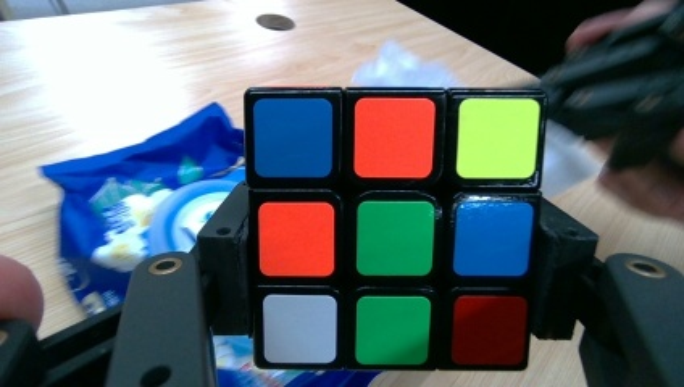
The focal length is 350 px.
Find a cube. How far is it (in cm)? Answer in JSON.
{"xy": [394, 228], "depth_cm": 6.7}
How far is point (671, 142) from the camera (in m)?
0.153
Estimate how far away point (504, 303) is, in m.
0.067
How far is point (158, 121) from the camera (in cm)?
28.0
